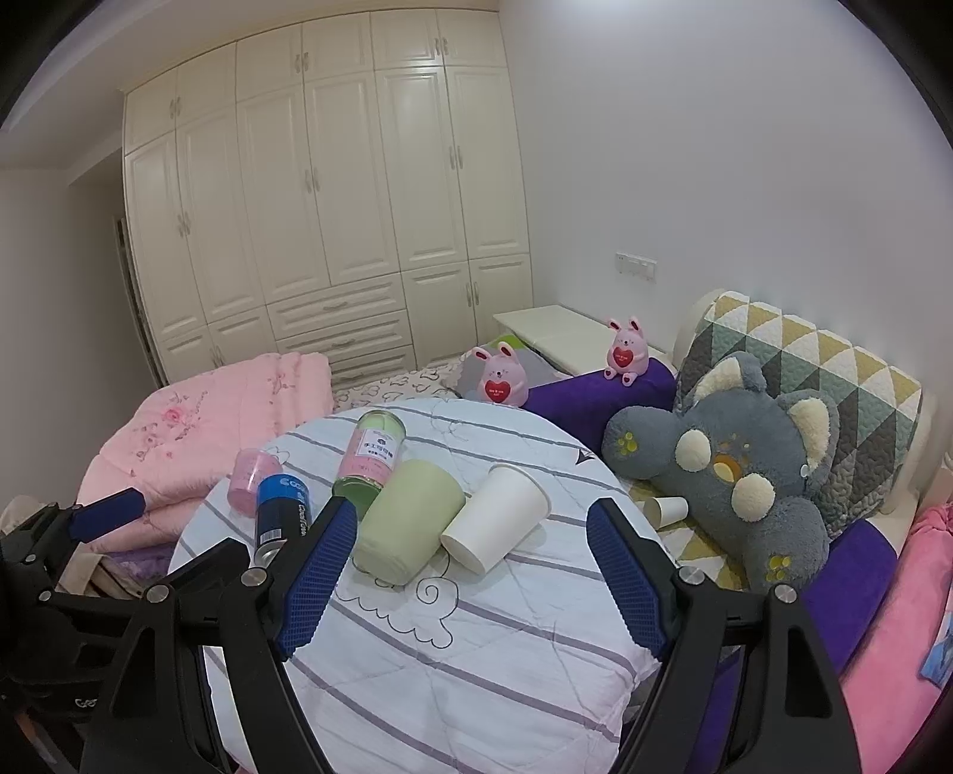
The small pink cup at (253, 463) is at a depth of 39.9 centimetres.
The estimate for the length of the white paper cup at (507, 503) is 9.9 centimetres.
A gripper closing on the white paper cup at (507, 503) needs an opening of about 5.9 centimetres.
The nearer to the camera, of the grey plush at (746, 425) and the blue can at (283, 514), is the blue can.
